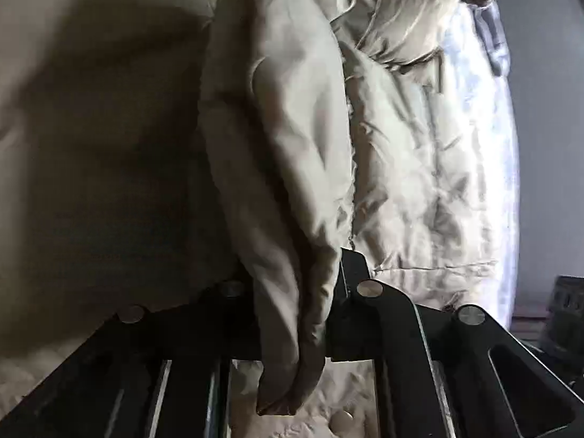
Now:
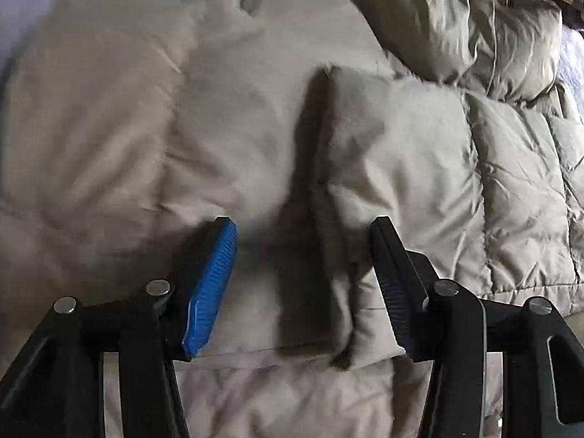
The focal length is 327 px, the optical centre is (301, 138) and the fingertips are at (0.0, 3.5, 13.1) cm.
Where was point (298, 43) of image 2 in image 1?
out of view
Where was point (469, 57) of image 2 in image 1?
[345, 3]
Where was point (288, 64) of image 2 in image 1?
out of view
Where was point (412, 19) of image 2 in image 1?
out of view
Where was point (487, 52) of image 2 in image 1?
[367, 2]
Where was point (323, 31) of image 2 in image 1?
out of view
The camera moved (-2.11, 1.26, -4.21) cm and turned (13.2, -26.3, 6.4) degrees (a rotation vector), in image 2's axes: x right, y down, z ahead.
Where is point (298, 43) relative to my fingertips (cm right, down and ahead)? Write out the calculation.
Match in image 1: out of view, so can't triangulate
Depth by eye ≈ 16.3 cm
Right of the camera ≈ -0.2 cm
Down from the camera ≈ -4.9 cm
Offset = (right, down, depth) - fingertips = (-0.2, -4.9, 16.3) - (0.0, 3.5, 13.1) = (-0.2, -8.4, 3.2) cm
Is that point where the fingertips would close? no
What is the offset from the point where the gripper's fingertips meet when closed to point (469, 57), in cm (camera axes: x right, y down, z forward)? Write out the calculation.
Match in image 1: (345, 3)
Lens distortion: too large to triangulate
Depth by eye ≈ 20.9 cm
Right of the camera ≈ 12.2 cm
Down from the camera ≈ -5.9 cm
Offset = (right, down, depth) - fingertips = (12.2, -5.9, 20.9) - (0.0, 3.5, 13.1) = (12.2, -9.4, 7.8) cm
Is that point where the fingertips would close? no
